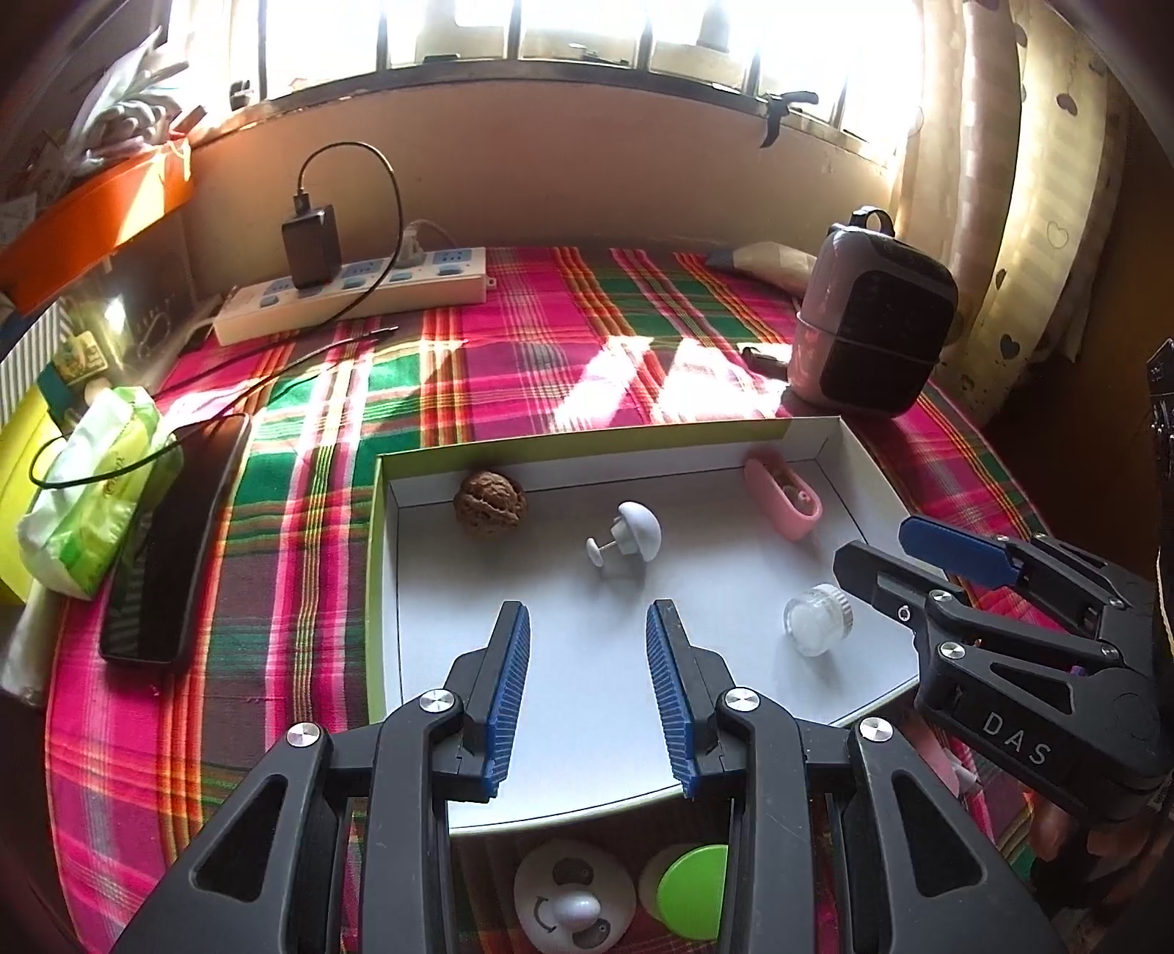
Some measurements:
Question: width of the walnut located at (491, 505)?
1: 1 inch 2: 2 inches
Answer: 1

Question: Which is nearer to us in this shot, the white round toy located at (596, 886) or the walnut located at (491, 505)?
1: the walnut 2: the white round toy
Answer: 2

